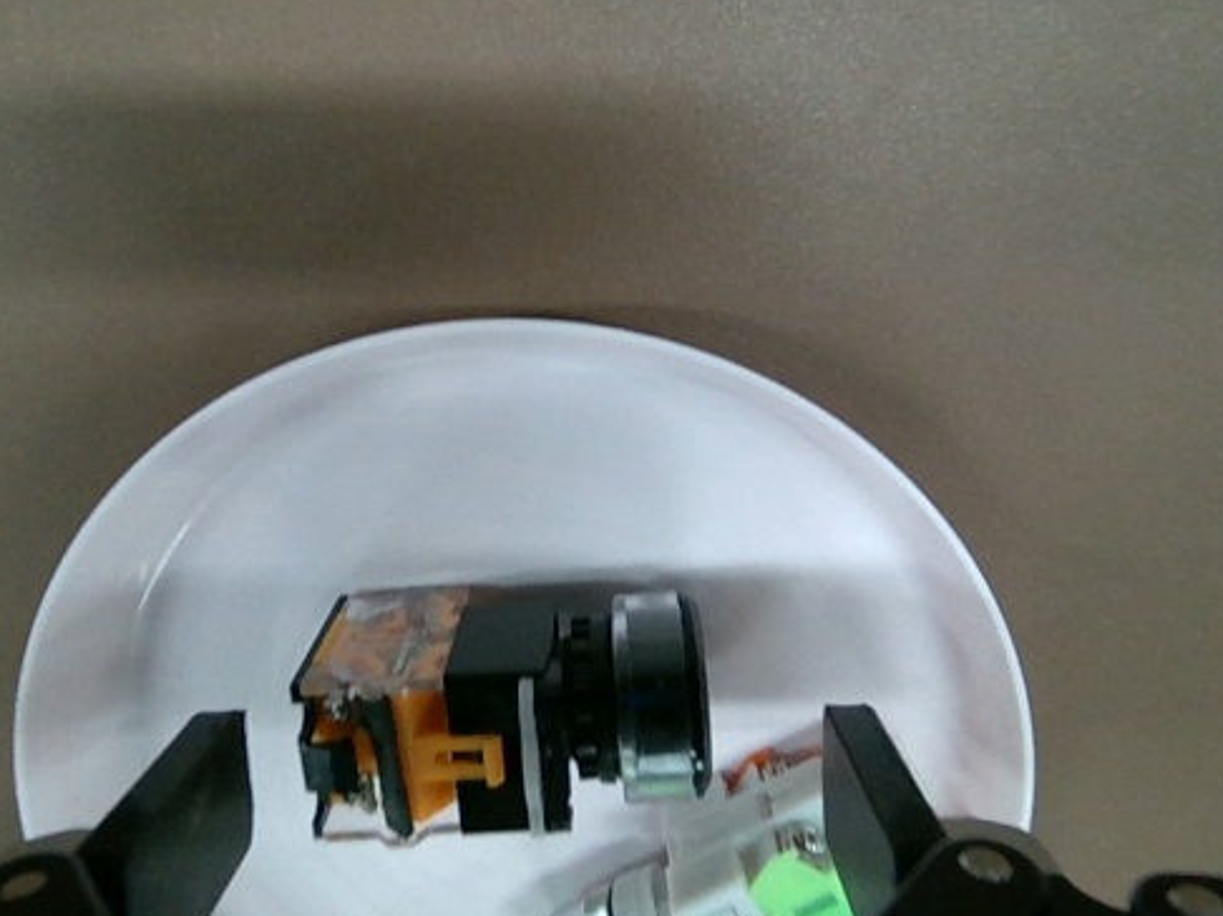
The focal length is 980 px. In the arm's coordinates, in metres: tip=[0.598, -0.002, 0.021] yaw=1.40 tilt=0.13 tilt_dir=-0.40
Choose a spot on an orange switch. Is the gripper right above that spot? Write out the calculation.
Orange switch: pixel (507, 715)
Where the gripper would land: (535, 725)
Offset right in the picture ≈ -0.004 m
Offset up in the picture ≈ 0.006 m
Picture right, in the arm's axes = (cos(yaw), sin(yaw)) = (cos(1.40), sin(1.40)) = (0.170, 0.985)
Picture up, in the arm's axes = (-sin(yaw), cos(yaw)) = (-0.985, 0.170)
Move = offset right × picture right + offset up × picture up = -0.004 × (0.170, 0.985) + 0.006 × (-0.985, 0.170) = (-0.007, -0.003) m
New position = tip + move = (0.598, -0.002) + (-0.007, -0.003) = (0.591, -0.005) m
Length of the move = √((-0.007)² + (-0.003)²) = 0.008 m
Lined up (within 0.02 m)? 0.008 < 0.02, so yes
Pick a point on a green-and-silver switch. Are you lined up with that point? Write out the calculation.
Green-and-silver switch: pixel (708, 907)
Where the gripper would land: (535, 725)
Offset right in the picture ≈ 0.029 m
Offset up in the picture ≈ -0.035 m
Picture right, in the arm's axes = (cos(yaw), sin(yaw)) = (cos(1.40), sin(1.40)) = (0.170, 0.985)
Picture up, in the arm's axes = (-sin(yaw), cos(yaw)) = (-0.985, 0.170)
Move = offset right × picture right + offset up × picture up = 0.029 × (0.170, 0.985) + (-0.035) × (-0.985, 0.170) = (0.039, 0.023) m
New position = tip + move = (0.598, -0.002) + (0.039, 0.023) = (0.637, 0.021) m
Length of the move = √(0.039² + 0.023²) = 0.045 m
Lined up (within 0.02 m)? 0.045 ≥ 0.02, so no
